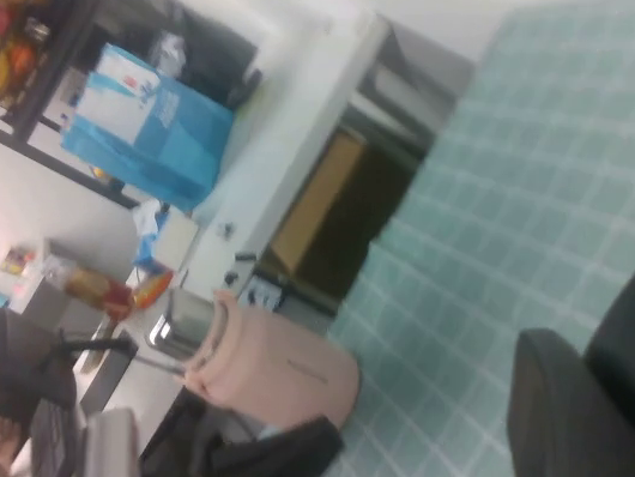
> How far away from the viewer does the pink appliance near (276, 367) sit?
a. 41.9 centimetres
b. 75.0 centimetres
b. 75.0 centimetres
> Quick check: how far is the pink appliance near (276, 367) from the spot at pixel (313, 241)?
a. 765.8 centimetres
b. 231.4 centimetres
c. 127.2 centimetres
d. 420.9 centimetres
c. 127.2 centimetres
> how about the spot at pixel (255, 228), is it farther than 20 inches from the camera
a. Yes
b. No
a. Yes
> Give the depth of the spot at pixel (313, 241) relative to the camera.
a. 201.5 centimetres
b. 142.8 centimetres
a. 201.5 centimetres
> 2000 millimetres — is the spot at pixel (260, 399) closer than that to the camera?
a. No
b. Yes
b. Yes
